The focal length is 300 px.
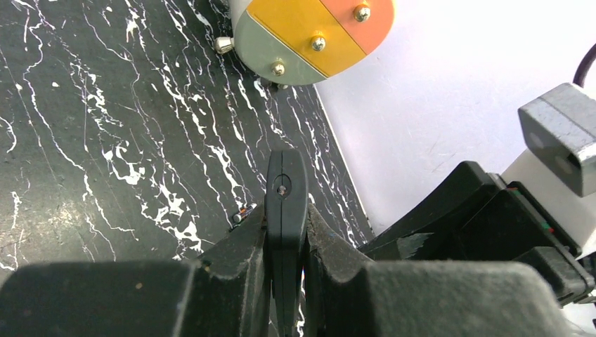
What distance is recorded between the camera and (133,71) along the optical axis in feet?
1.107

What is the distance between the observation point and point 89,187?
0.262 meters

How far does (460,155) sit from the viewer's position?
2.246 feet

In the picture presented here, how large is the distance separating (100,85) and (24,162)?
106mm

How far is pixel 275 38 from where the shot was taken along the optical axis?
44.0cm

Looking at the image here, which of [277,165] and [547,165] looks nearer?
[277,165]

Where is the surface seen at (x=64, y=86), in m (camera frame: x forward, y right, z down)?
(0.271, -0.206, -0.077)

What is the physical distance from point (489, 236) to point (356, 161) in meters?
0.635

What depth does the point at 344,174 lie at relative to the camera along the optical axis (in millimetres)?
729

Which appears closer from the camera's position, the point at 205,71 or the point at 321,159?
the point at 205,71

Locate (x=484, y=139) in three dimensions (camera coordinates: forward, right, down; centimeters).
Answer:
(65.5, 41.7, -7.0)

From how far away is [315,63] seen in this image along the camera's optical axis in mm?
508

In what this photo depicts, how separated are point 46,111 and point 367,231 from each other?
65.6cm

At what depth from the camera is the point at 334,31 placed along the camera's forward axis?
44.9 centimetres

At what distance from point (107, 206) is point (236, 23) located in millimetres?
292

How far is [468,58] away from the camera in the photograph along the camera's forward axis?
0.637 meters

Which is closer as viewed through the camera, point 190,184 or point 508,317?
point 508,317
